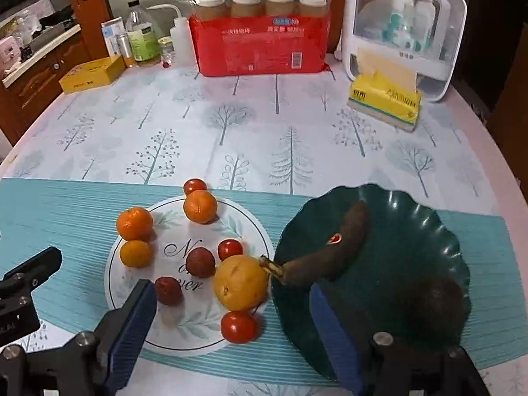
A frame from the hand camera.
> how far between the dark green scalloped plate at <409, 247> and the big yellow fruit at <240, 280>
Approx. 0.211 m
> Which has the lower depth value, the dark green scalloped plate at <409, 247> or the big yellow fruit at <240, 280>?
The big yellow fruit
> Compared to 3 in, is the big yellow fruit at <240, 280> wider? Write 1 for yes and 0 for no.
0
